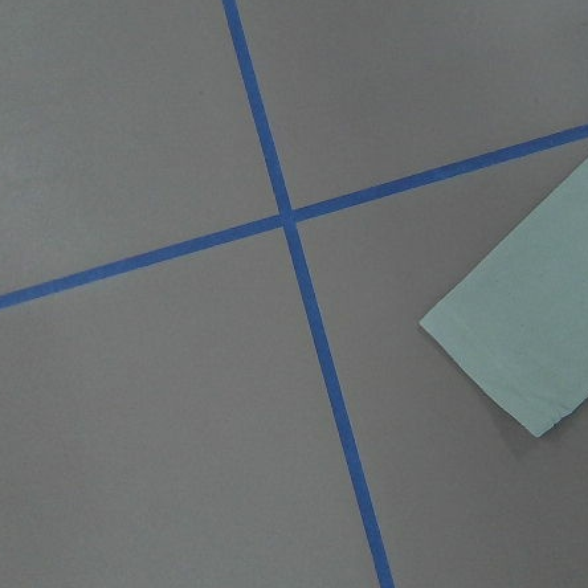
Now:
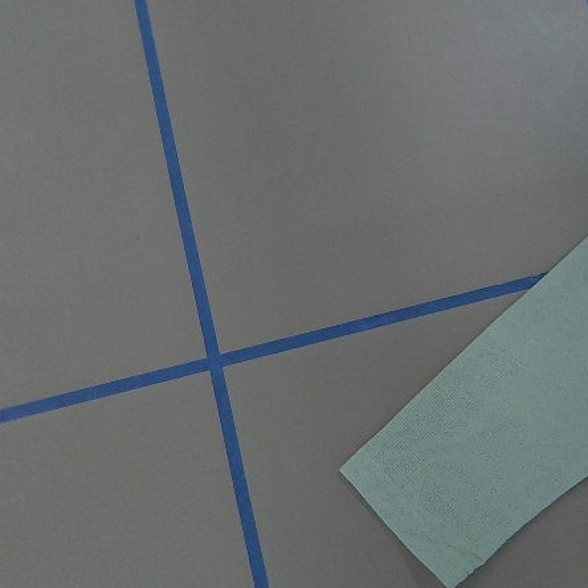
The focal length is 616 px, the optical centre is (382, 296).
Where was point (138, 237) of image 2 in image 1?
[202, 93]
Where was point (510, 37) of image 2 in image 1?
out of view
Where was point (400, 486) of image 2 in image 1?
[482, 337]
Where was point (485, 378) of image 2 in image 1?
[571, 225]
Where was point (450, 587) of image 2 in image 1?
[537, 435]
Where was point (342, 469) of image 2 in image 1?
[422, 322]
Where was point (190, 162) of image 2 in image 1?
[249, 9]
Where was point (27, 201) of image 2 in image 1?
[88, 62]
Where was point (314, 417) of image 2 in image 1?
[391, 270]
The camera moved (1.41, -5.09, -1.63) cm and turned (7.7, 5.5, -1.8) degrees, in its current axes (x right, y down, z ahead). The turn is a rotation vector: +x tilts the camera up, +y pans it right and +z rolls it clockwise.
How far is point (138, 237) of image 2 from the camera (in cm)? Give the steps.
Same point in image 1: (202, 93)
Lens distortion: small
Without the rotation = (202, 93) rotated by (-7.7, -5.5, 1.8) degrees = (149, 170)
Parallax in y = 170 - 237 = -67 px
Pixels from centre = 170 - 296 = -126 px
Depth = (focal length * move down - pixels from centre * move ahead) / parallax = (616 * (-5.09) - (-126) * (-1.63)) / (-67) = (-3135.44 - 205.38) / (-67) = -3340.82 / (-67) = 49.9 cm
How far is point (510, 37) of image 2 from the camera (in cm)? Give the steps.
Same point in image 1: out of view, so can't triangulate
Estimated depth ~ 55.7 cm
